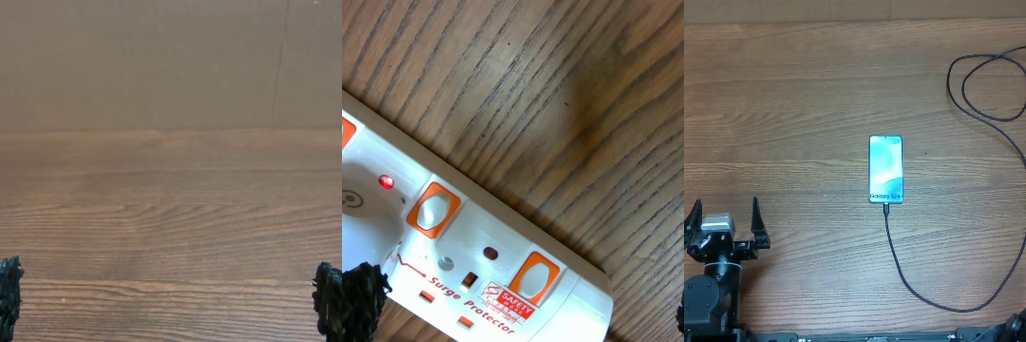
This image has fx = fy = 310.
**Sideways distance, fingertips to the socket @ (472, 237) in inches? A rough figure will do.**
left 1in

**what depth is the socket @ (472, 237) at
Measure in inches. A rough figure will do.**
approximately 5in

